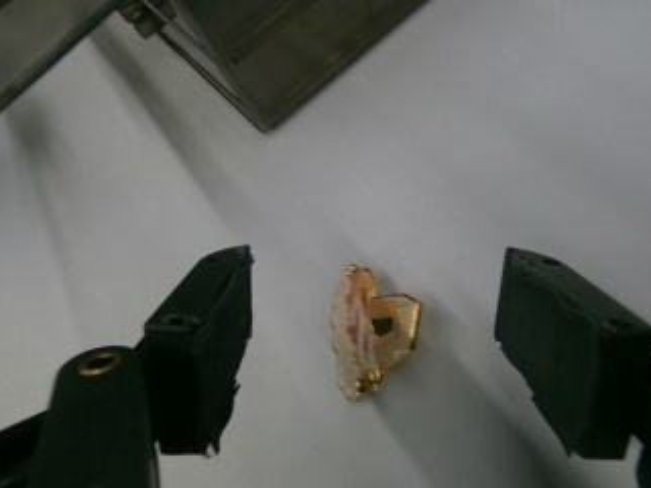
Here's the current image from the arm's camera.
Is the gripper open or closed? The gripper is open, with a wide gap between its fingers.
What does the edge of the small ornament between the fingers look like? It has a scalloped, bumpy edge with a gold colour.
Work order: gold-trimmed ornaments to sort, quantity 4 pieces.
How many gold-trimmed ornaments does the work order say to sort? The work order says to sort 4 pieces.
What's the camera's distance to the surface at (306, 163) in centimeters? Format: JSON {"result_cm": 16.9}
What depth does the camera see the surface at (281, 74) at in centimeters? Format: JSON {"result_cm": 17.1}
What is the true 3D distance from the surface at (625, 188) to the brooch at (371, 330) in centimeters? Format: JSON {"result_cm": 8.2}
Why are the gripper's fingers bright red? The gripper's fingers are not red; they are black or very dark.
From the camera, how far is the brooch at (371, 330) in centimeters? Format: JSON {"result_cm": 12.1}
